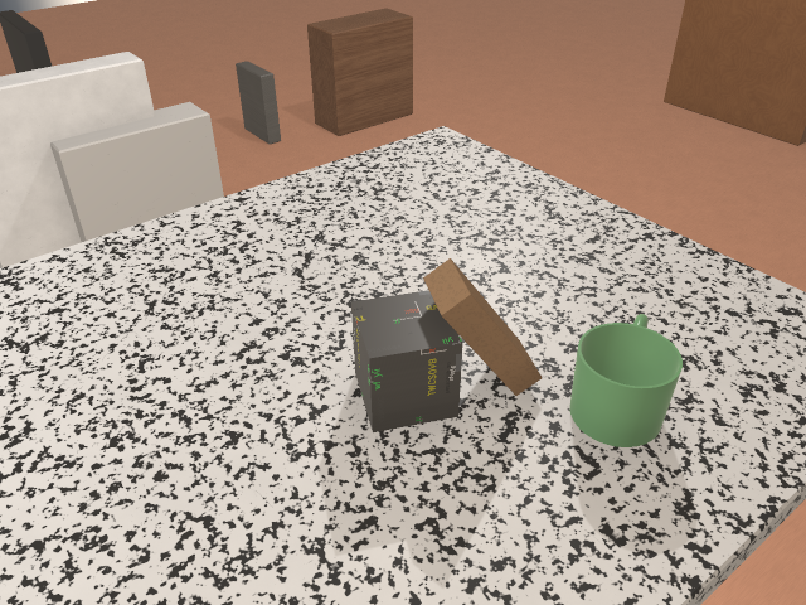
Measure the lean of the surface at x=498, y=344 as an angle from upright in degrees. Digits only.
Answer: 0
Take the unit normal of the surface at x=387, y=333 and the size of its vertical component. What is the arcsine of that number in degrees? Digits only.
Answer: 90
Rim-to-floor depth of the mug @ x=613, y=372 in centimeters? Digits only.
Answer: 5.7
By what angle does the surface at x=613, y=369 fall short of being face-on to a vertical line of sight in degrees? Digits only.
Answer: 88
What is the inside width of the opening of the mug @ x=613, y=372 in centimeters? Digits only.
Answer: 6.9
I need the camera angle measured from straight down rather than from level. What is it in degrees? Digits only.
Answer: 54
